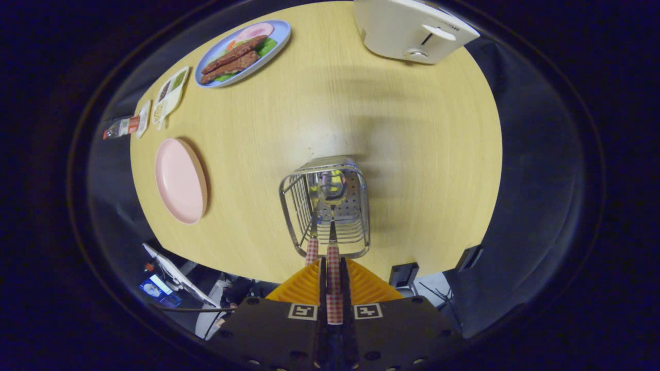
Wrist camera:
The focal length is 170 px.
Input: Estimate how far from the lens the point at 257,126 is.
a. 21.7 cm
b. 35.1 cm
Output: a. 21.7 cm
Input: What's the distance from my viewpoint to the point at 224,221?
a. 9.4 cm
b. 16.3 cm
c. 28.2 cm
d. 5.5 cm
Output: c. 28.2 cm
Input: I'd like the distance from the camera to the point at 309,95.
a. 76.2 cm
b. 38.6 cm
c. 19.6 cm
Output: c. 19.6 cm
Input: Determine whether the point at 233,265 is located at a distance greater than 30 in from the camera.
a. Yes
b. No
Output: b. No
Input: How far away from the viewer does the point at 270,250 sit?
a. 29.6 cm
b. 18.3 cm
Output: a. 29.6 cm
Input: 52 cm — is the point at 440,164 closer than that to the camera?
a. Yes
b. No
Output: a. Yes
